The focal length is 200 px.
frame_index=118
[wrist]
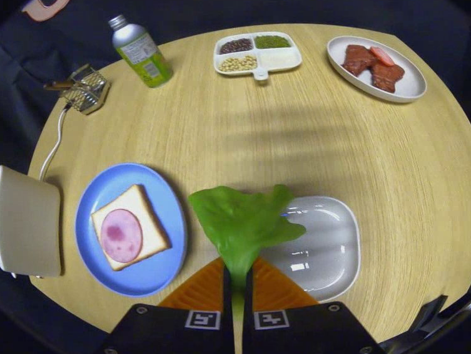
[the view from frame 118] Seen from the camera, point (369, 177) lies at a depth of 0.22 metres.
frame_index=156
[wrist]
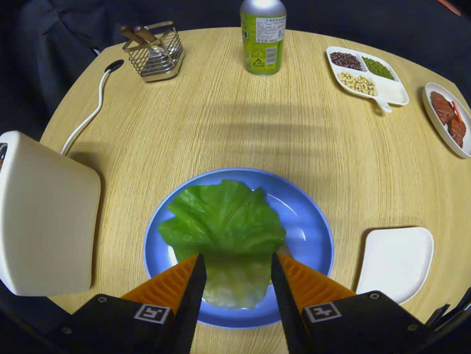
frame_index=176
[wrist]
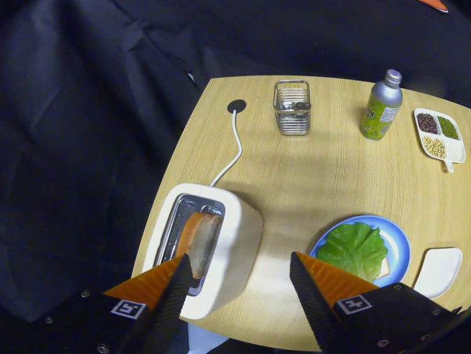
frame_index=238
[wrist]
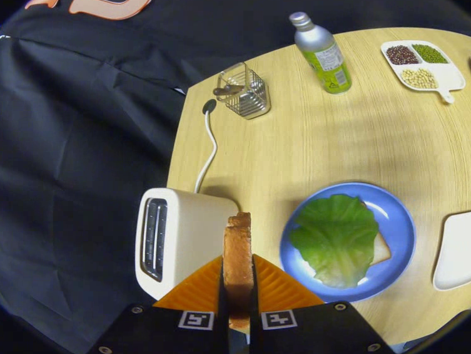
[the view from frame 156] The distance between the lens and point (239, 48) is 0.35 metres.
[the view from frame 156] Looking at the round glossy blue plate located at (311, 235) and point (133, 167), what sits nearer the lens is the round glossy blue plate located at (311, 235).
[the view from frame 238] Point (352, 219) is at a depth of 0.25 metres.
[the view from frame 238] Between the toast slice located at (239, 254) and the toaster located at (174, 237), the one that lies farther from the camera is the toaster.
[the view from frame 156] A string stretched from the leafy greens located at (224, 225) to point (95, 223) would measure 0.19 metres.
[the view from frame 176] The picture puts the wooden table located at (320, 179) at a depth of 0.40 metres.
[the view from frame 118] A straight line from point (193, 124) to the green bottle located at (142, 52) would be 0.18 metres long.
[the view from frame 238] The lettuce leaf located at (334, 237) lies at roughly 0.25 metres from the camera.
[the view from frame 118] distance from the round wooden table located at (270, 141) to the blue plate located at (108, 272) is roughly 0.32 metres
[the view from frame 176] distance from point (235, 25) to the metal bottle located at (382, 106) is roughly 0.57 metres
